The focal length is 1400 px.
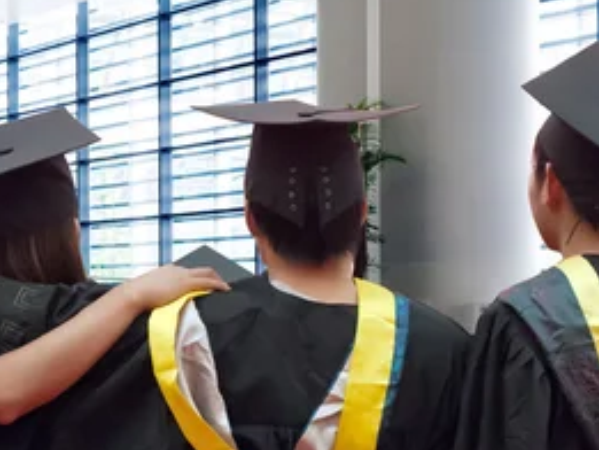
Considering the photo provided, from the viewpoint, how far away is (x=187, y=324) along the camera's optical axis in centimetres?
235

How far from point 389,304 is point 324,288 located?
115 mm

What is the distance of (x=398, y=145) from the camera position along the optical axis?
1037 cm

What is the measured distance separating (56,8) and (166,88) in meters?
1.92

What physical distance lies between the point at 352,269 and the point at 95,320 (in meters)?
0.47

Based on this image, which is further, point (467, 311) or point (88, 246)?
point (88, 246)

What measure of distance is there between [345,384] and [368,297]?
17cm

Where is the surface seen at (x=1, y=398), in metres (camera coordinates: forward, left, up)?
(2.35, 0.50, -0.29)

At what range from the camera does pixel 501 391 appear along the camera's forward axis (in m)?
2.36

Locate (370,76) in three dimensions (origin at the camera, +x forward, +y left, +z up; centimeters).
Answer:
(1076, -54, 113)

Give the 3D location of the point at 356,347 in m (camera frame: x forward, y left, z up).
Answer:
(2.34, -0.10, -0.20)

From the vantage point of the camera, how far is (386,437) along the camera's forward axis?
236 cm

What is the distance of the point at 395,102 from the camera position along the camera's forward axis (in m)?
10.3

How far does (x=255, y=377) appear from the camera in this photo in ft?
7.64

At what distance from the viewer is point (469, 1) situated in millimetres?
10117

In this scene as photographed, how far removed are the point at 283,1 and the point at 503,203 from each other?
802 cm

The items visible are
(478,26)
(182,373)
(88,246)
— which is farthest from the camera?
(88,246)

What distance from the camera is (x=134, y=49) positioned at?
779 inches

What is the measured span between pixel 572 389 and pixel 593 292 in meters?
0.18

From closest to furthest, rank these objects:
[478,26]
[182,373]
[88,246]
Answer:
[182,373]
[478,26]
[88,246]

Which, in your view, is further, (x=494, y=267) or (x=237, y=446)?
(x=494, y=267)

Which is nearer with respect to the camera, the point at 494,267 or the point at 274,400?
the point at 274,400

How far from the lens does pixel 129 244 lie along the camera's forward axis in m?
20.2
